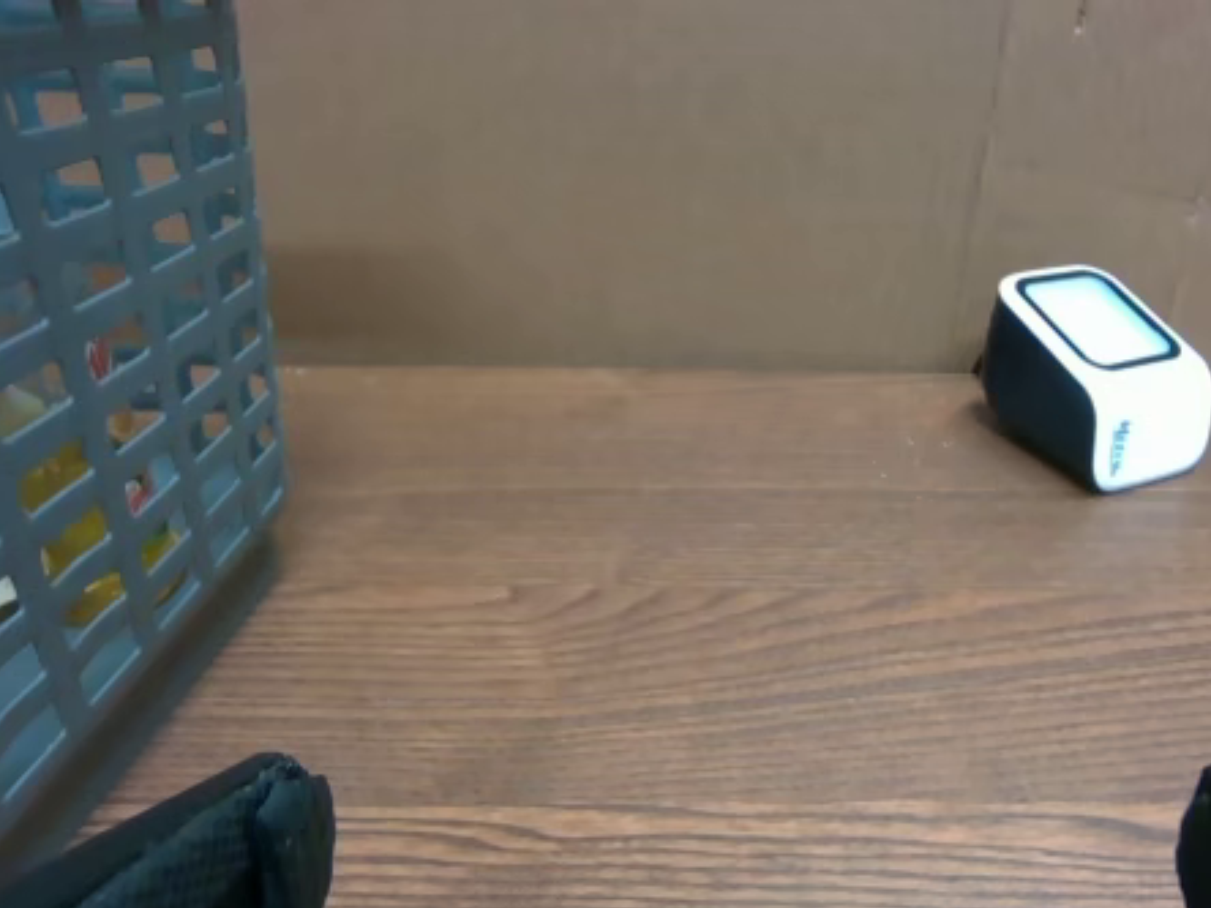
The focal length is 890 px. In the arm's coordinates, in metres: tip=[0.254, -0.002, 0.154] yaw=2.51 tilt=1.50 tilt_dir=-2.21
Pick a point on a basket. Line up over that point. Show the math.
Basket: pixel (72, 426)
Spot straight below the gripper: below the picture
Offset right in the picture ≈ -0.182 m
Offset up in the picture ≈ 0.153 m
Picture right, in the arm's axes = (cos(yaw), sin(yaw)) = (cos(2.51), sin(2.51)) = (-0.807, 0.590)
Picture up, in the arm's axes = (-sin(yaw), cos(yaw)) = (-0.590, -0.807)
Move = offset right × picture right + offset up × picture up = -0.182 × (-0.807, 0.590) + 0.153 × (-0.590, -0.807) = (0.057, -0.231) m
Target = tip + move = (0.254, -0.002) + (0.057, -0.231) = (0.311, -0.233) m
Distance to move = √(0.057² + (-0.231)²) = 0.238 m
Lined up already (within 0.02 m)? 0.238 ≥ 0.02, so no
